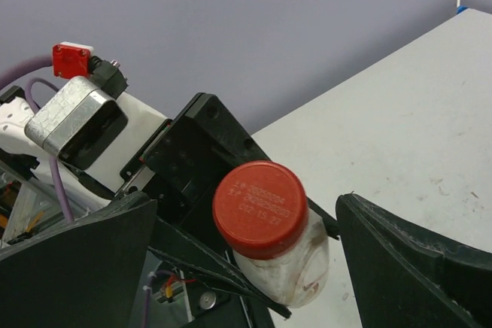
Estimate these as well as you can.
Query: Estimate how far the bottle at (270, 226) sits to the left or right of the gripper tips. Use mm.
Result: right: 11 mm
